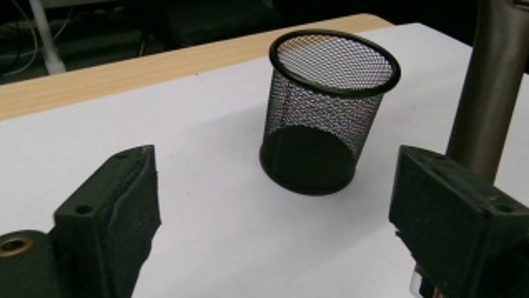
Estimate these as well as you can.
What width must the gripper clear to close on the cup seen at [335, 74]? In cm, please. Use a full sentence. The true width of the cup seen at [335, 74] is 7.5 cm.
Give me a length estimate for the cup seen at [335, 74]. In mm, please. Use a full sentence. The true length of the cup seen at [335, 74], not its pixel size, is 126 mm.
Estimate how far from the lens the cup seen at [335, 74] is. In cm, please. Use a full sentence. The cup seen at [335, 74] is at a depth of 29.8 cm.
